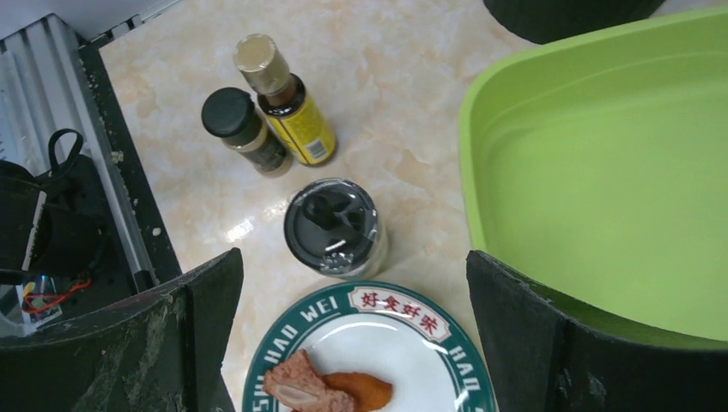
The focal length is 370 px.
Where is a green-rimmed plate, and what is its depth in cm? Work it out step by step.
Position in the image: (276, 352)
Edges: (259, 346), (474, 346)
Size in pixels = 474 - 259 = 215 px
Real size ≈ 17.7 cm
Depth = focal length × real size / size in pixels = 370 × 17.7 / 215 = 30.5 cm
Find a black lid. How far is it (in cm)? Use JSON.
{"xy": [333, 225], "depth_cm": 23.3}
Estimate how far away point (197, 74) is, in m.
0.413
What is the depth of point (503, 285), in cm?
11.2
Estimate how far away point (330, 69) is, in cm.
39.2
